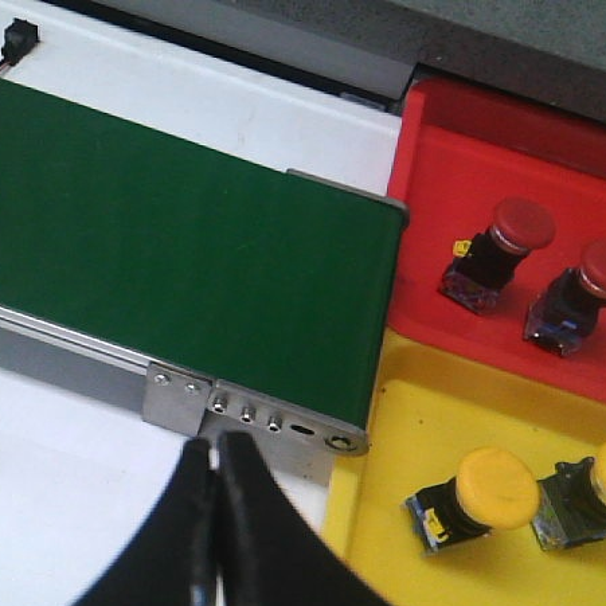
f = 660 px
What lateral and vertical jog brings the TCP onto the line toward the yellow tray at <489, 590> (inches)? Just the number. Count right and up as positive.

[5.5, -7.4]

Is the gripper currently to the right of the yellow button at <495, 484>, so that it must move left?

No

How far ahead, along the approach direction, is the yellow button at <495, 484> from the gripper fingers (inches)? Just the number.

6.1

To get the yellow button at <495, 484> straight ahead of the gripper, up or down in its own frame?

down

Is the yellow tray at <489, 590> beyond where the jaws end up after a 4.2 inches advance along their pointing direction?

Yes

